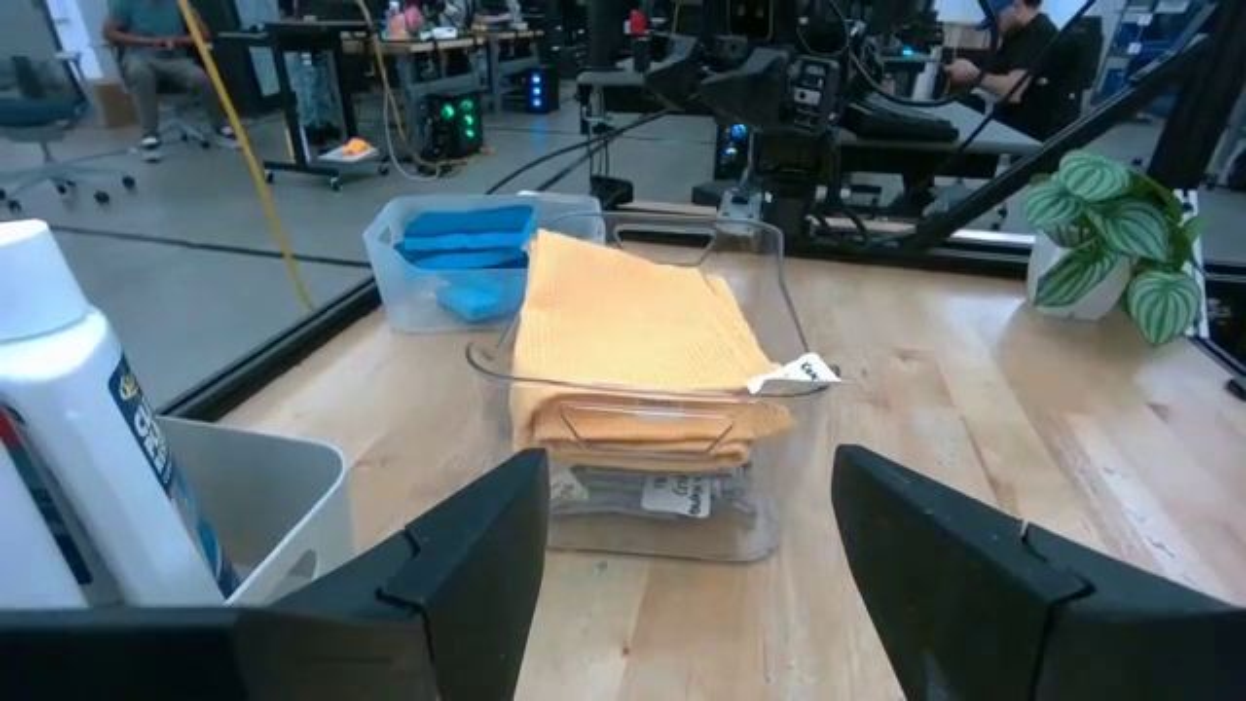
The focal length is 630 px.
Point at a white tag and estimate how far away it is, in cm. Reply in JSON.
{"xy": [676, 493], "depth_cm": 28.6}
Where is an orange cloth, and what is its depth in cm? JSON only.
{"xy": [664, 353], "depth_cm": 31.4}
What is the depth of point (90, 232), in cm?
329.0
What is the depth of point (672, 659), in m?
0.268
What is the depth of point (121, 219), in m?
3.485
